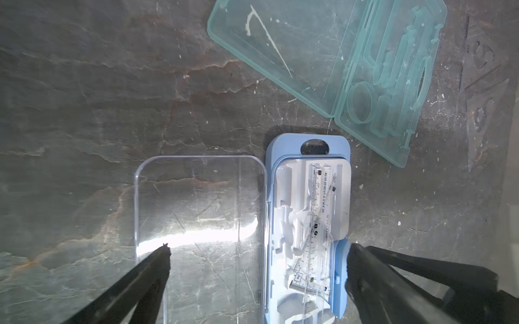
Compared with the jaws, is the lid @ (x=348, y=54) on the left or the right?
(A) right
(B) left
(A)

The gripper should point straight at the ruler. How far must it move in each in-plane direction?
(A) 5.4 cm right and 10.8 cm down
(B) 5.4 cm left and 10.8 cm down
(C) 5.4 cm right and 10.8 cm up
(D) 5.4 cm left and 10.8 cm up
(A)

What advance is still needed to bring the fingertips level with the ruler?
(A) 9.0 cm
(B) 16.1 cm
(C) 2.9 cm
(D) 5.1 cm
(D)

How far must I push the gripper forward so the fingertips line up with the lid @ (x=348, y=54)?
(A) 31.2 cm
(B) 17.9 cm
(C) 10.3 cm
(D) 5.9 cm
(B)

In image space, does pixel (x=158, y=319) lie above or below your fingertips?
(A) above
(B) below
(B)

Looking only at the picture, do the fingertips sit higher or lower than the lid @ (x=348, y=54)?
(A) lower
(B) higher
(A)

